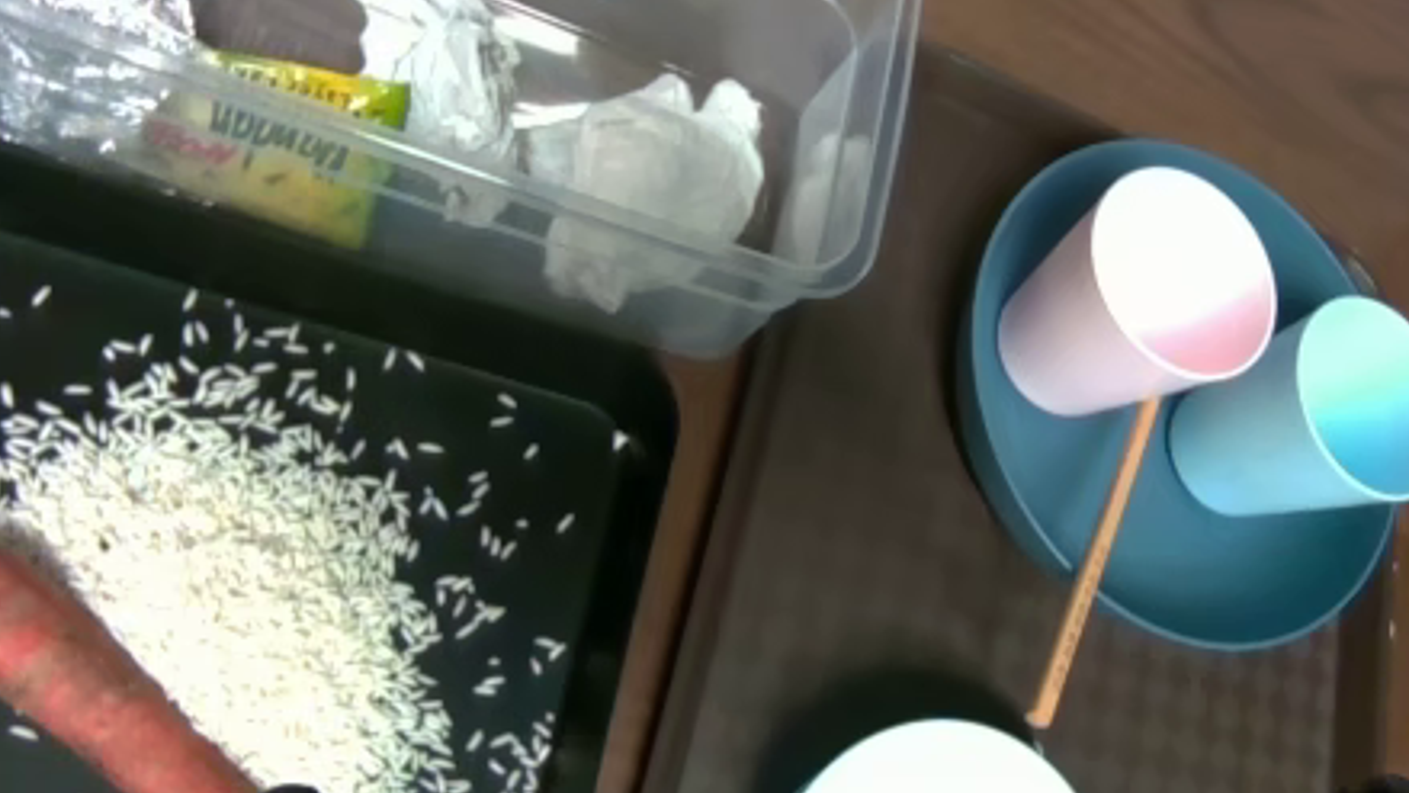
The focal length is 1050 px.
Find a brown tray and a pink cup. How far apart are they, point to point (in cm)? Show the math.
Brown tray: at (874, 608), depth ≈ 37.8 cm
Pink cup: at (1137, 316), depth ≈ 35.5 cm
Offset in the image plane ≈ 13.5 cm
Depth offset = 37.8 − 35.5 = 2.3 cm
Straight-line distance = √(offset in the image plane² + depth offset²) = √(13.5² + 2.3²) = 13.7 cm
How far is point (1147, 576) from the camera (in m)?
0.417
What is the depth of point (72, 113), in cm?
27.5
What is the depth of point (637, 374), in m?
0.353
